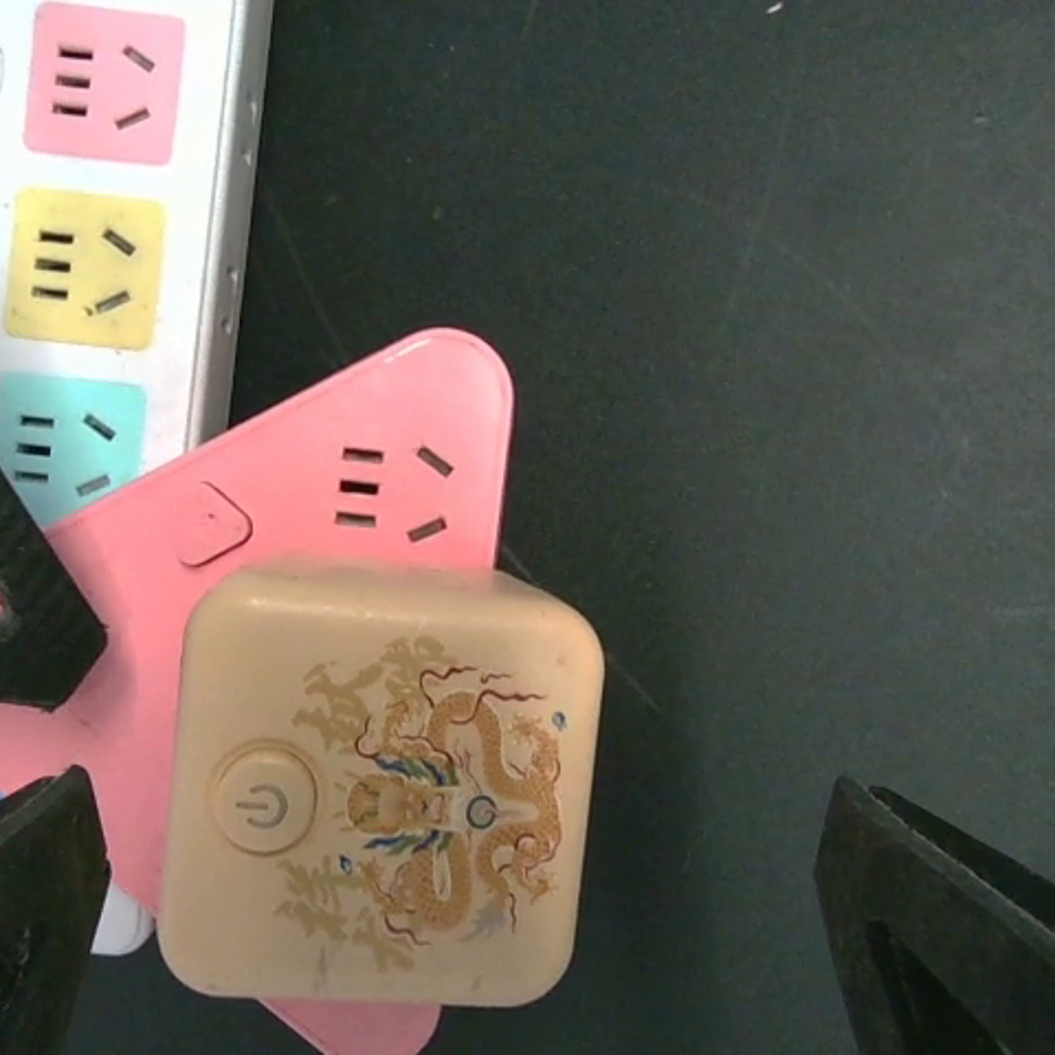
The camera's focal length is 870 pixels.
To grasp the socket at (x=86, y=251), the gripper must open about 3.4 centimeters.
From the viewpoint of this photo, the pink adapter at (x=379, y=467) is 16.9 centimeters away.
